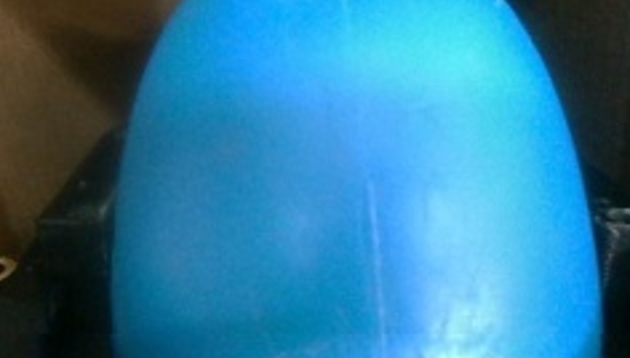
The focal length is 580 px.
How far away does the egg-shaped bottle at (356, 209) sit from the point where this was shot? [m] 0.076 meters.
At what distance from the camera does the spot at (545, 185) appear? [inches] 3.3 inches.
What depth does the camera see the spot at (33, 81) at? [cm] 9.5 centimeters.
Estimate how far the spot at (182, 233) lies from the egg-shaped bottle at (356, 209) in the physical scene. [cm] 2.4 centimeters.
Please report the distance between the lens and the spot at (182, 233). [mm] 78 millimeters.
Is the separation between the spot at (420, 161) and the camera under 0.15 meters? Yes.
